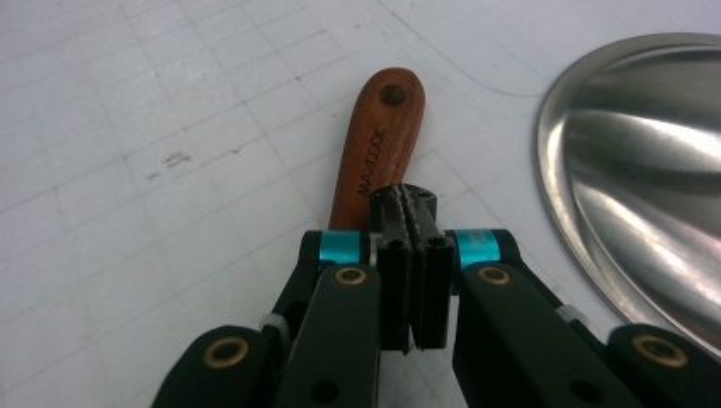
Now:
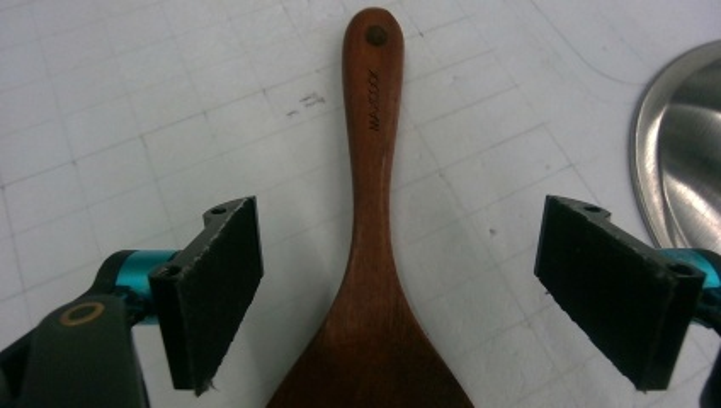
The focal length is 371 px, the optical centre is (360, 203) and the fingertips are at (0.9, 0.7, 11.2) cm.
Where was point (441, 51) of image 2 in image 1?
[319, 92]
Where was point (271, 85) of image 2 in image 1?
[133, 150]
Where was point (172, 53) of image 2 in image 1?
[30, 131]
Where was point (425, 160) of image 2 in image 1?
[299, 207]
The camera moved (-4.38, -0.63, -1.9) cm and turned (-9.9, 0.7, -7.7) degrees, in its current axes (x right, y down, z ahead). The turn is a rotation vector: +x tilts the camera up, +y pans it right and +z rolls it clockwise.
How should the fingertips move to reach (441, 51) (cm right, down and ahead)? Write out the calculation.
Same point in image 1: (319, 92)
Lens distortion: small
Without the rotation = (319, 92) rotated by (9.9, -0.7, 7.7) degrees = (332, 12)
Parallax in x = 332 - 441 = -109 px
Pixels from centre = 332 - 360 = -28 px
Depth = (focal length * move right - pixels from centre * move ahead) / parallax = (371 * (-4.38) - (-28) * (-1.9)) / (-109) = (-1624.98 - 53.2) / (-109) = -1678.18 / (-109) = 15.4 cm
Right of the camera = (x - centre x) * depth / focal length = (441 - 360) * 15.4 / 371 = 3.4 cm
Down from the camera = (y - centre y) * depth / focal length = (51 - 203) * 15.4 / 371 = -6.3 cm
From the fingertips = (right, down, depth) - fingertips = (3.4, -6.3, 15.4) - (0.9, 0.7, 11.2) = (2.5, -7.0, 4.2) cm
Between the fingers? no
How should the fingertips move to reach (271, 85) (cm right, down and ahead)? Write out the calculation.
Same point in image 1: (133, 150)
Lens distortion: small
Without the rotation = (133, 150) rotated by (9.9, -0.7, 7.7) degrees = (130, 49)
Parallax in x = 130 - 271 = -141 px
Pixels from centre = 130 - 360 = -230 px
Depth = (focal length * move right - pixels from centre * move ahead) / parallax = (371 * (-4.38) - (-230) * (-1.9)) / (-141) = (-1624.98 - 437) / (-141) = -2061.98 / (-141) = 14.6 cm
Right of the camera = (x - centre x) * depth / focal length = (271 - 360) * 14.6 / 371 = -3.5 cm
Down from the camera = (y - centre y) * depth / focal length = (85 - 203) * 14.6 / 371 = -4.6 cm
From the fingertips = (right, down, depth) - fingertips = (-3.5, -4.6, 14.6) - (0.9, 0.7, 11.2) = (-4.4, -5.3, 3.4) cm
Between the fingers? no
